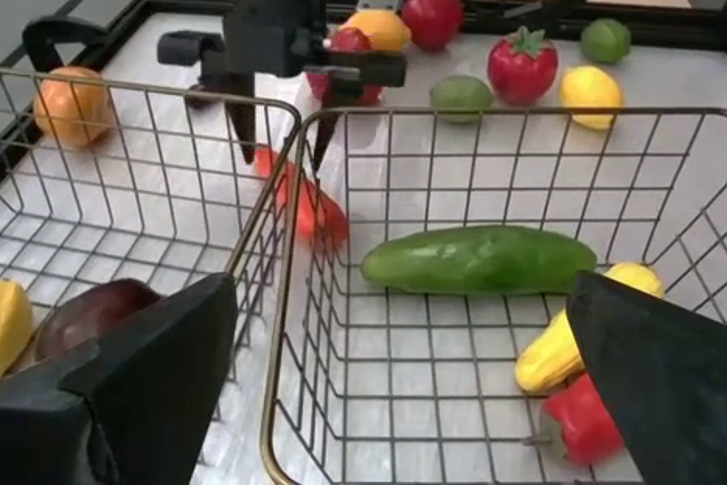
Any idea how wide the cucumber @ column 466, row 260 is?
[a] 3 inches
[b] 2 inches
b
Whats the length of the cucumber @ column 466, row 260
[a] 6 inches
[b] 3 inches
a
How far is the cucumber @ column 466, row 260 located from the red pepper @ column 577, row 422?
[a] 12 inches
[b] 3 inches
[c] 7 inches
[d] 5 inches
d
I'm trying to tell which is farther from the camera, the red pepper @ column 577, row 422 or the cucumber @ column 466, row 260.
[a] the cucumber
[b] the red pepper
a
